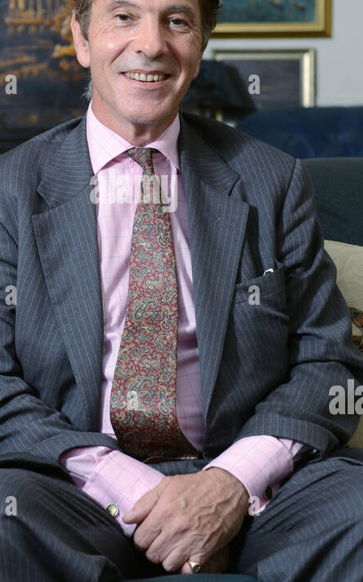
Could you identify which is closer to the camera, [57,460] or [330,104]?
[57,460]

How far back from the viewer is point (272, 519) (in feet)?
5.79

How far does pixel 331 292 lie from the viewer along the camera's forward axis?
1939 millimetres

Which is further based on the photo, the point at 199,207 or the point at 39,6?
the point at 39,6

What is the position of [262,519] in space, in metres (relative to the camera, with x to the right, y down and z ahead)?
(0.12, 0.34, 1.78)

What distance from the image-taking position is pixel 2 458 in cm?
168

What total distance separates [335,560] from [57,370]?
1.71 feet

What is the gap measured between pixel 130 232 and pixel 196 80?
246 cm

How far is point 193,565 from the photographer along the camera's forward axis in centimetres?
170

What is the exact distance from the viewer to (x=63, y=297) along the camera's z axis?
1829 mm

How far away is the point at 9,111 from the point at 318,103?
51.0 inches

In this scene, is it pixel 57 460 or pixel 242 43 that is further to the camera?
pixel 242 43

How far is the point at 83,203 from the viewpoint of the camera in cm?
187

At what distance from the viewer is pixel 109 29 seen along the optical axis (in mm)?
1868

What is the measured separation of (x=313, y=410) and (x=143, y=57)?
61 centimetres

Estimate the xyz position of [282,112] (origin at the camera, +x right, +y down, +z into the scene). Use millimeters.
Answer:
(354, -626, 4092)

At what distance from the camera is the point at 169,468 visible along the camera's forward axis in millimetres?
1840

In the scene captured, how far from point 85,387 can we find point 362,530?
49 centimetres

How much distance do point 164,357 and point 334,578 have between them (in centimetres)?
45

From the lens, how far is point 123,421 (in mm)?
1818

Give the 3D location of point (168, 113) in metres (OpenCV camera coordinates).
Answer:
(-0.02, -0.29, 1.90)
